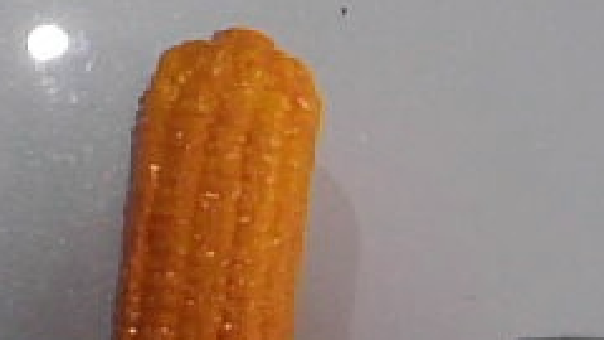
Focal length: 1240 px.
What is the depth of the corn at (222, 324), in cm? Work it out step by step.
Physical size ≈ 4.1 cm
Edge pixels: (116, 312), (291, 333)
Size in pixels = √((291 − 116)² + (333 − 312)²) = 176 px
Distance = focal length × physical size ÷ size in pixels = 1240 × 4.1 ÷ 176 = 28.9 cm
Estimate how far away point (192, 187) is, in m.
0.289
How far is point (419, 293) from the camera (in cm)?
31.8
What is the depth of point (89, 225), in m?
0.332
